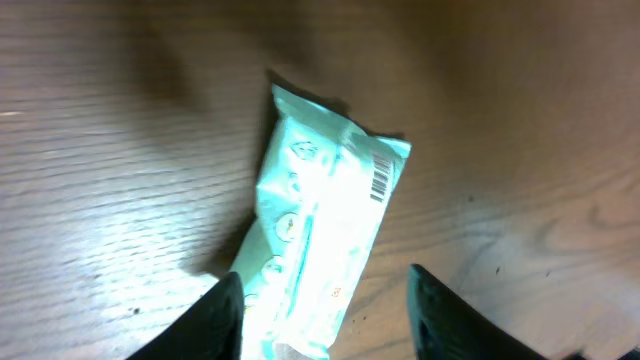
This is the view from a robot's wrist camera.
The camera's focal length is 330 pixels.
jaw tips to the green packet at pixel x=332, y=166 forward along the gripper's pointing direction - 0.061 metres.
